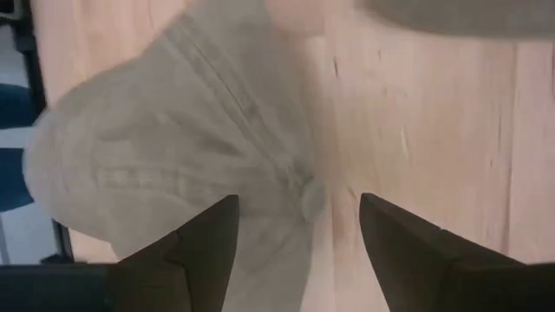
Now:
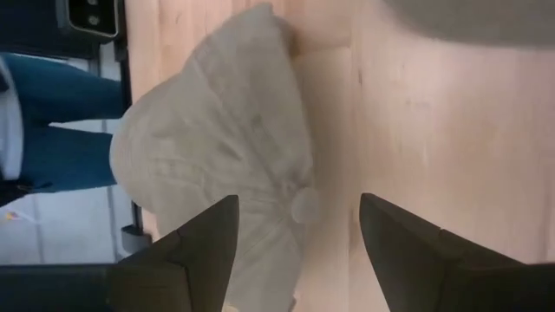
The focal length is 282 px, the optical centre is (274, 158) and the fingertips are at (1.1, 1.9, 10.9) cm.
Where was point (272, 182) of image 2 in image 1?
[279, 177]
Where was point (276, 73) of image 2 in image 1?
[272, 58]
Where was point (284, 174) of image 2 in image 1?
[289, 168]
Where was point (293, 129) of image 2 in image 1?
[294, 118]
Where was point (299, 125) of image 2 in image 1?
[300, 115]
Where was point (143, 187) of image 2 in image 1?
[83, 203]
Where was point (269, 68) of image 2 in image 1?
[264, 54]
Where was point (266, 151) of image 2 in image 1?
[267, 144]
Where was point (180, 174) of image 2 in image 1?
[145, 182]
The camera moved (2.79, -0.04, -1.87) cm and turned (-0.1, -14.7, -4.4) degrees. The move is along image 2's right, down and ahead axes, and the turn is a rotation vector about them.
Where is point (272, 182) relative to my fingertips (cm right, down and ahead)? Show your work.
Same point in image 1: (279, 177)
Lens distortion: small
Corrected for the turn = (279, 177) rotated by (0.1, 14.7, 4.4) degrees = (352, 180)
Disparity in x = 352 − 272 = 80 px
Pixels from centre = 352 − 274 = 78 px
Depth = (focal length × move right − pixels from centre × move ahead) / disparity = (282 × 2.79 − 78 × (-1.87)) / 80 = (786.78 − (-145.86)) / 80 = 932.64 / 80 = 11.7 cm
Right of the camera = (x − centre x) × depth / focal length = (272 − 274) × 11.7 / 282 = -0.1 cm
Down from the camera = (y − centre y) × depth / focal length = (182 − 158) × 11.7 / 282 = 1.0 cm
From the fingertips = (right, down, depth) − fingertips = (-0.1, 1.0, 11.7) − (1.1, 1.9, 10.9) = (-1.2, -0.9, 0.8) cm
Between the fingers? maybe
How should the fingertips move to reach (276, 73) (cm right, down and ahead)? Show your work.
Same point in image 1: (272, 58)
Lens distortion: small
Corrected for the turn = (272, 58) rotated by (0.1, 14.7, 4.4) degrees = (354, 57)
Disparity in x = 354 − 276 = 78 px
Pixels from centre = 354 − 274 = 80 px
Depth = (focal length × move right − pixels from centre × move ahead) / disparity = (282 × 2.79 − 80 × (-1.87)) / 78 = (786.78 − (-149.6)) / 78 = 936.38 / 78 = 12.0 cm
Right of the camera = (x − centre x) × depth / focal length = (276 − 274) × 12.0 / 282 = 0.1 cm
Down from the camera = (y − centre y) × depth / focal length = (73 − 158) × 12.0 / 282 = -3.6 cm
From the fingertips = (right, down, depth) − fingertips = (0.1, -3.6, 12.0) − (1.1, 1.9, 10.9) = (-1.0, -5.5, 1.1) cm
Between the fingers? no
